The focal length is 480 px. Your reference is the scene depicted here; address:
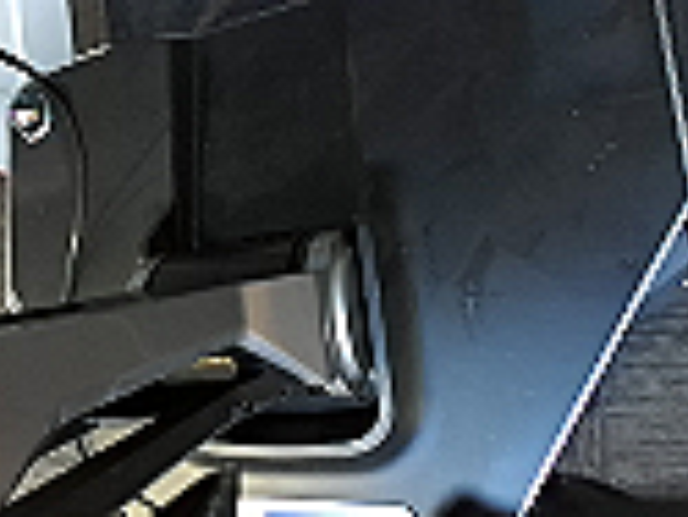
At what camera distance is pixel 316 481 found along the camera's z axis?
15.61 inches

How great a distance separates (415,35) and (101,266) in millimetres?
376

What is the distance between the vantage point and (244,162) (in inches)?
18.85

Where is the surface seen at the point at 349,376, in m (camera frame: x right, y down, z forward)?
(0.004, 0.084, 0.342)

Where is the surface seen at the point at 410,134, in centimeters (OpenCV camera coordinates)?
(5.4, -10.3, 40.4)

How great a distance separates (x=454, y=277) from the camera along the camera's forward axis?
1.263 feet

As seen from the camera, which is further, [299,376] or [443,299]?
[443,299]

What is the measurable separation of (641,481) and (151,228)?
0.662 metres

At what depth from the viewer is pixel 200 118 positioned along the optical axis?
501mm

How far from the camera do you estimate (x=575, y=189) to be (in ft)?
1.202

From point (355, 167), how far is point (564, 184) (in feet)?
0.567

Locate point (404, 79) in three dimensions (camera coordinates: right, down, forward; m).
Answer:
(0.050, -0.151, 0.410)

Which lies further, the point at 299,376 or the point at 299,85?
the point at 299,85

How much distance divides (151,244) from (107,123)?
0.149 metres

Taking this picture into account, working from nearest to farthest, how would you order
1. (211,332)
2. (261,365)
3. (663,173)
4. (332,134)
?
1. (211,332)
2. (261,365)
3. (663,173)
4. (332,134)

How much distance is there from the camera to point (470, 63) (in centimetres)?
39.5

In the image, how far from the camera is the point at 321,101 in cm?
46.4

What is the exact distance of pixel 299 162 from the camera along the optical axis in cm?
46.1

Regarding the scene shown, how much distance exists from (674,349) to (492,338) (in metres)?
0.370

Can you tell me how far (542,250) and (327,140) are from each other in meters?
0.213

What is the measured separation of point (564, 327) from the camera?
1.185 ft

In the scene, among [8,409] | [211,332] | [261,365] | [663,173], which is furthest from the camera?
[663,173]

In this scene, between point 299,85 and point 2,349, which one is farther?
point 299,85
